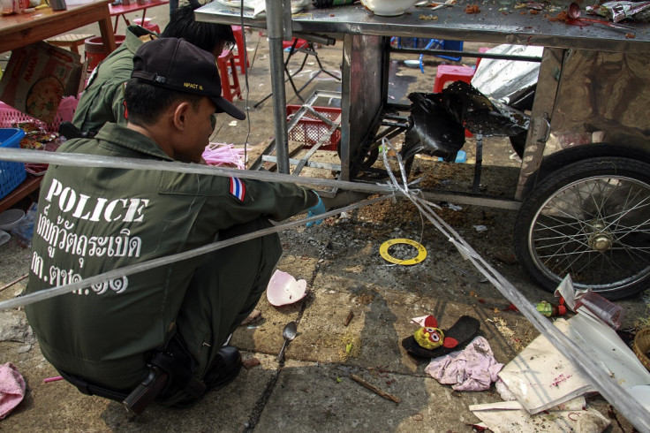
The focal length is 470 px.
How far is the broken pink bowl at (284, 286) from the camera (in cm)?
282.8
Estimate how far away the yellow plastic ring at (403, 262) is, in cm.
319.7
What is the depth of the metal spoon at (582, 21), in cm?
255.3
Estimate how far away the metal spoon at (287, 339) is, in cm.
252.3
